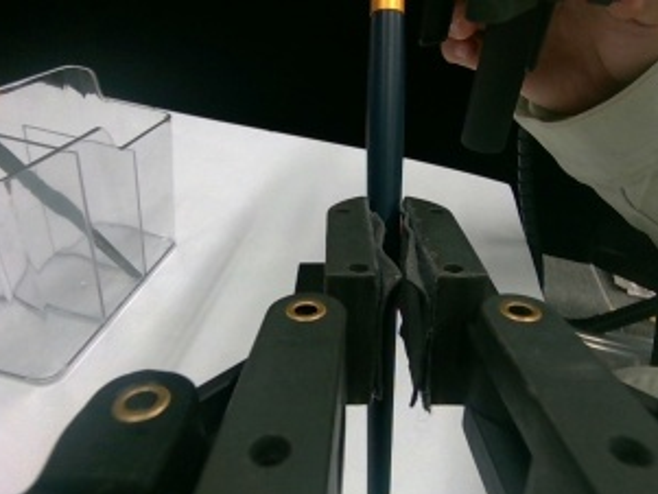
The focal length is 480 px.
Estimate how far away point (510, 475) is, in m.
0.073
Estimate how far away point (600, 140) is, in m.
0.273
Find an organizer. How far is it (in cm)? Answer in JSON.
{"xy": [31, 237], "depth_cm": 17.5}
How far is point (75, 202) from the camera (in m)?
0.196
